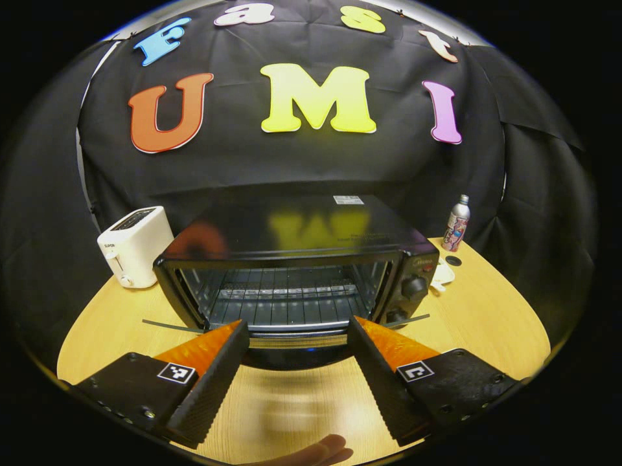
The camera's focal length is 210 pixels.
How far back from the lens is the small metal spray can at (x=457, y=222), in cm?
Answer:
45.9 centimeters
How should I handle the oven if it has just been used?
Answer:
Avoid touching its hot surfaces
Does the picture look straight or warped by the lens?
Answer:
Warped, with a fisheye look
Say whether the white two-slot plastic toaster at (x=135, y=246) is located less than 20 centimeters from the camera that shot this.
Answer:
No
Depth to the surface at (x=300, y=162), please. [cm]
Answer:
54.0 centimeters
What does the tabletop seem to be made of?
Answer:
Light-coloured wood or wood laminate
